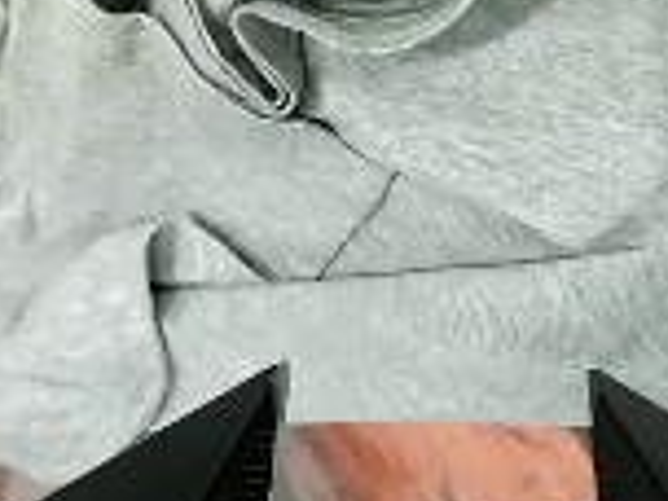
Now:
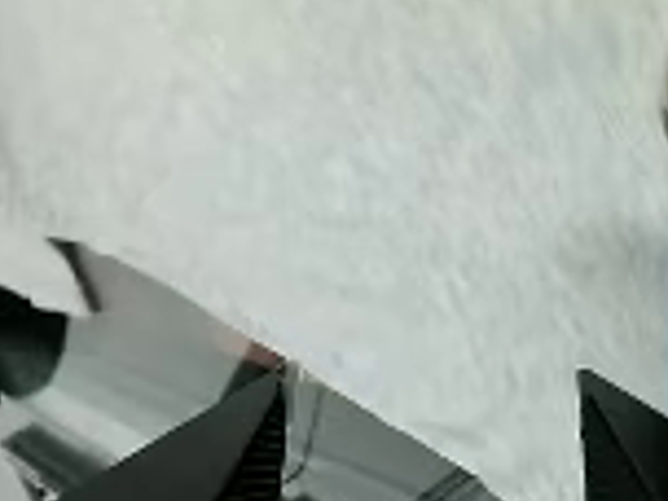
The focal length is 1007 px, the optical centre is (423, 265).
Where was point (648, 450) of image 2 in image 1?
on the gripper
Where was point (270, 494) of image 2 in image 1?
on the gripper
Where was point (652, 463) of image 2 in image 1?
on the gripper
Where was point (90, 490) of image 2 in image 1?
on the gripper
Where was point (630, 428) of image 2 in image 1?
on the gripper
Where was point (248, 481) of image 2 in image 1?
on the gripper
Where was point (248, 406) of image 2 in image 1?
on the gripper
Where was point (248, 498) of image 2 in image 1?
on the gripper
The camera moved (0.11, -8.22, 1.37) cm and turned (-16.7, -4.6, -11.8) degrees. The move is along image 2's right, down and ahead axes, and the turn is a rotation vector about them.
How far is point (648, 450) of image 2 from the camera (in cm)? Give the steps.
In image 1: it moves with the camera, so can't triangulate
Estimated depth ≈ 16.1 cm
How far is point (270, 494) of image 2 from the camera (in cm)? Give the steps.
In image 1: it moves with the camera, so can't triangulate
Estimated depth ≈ 19.0 cm
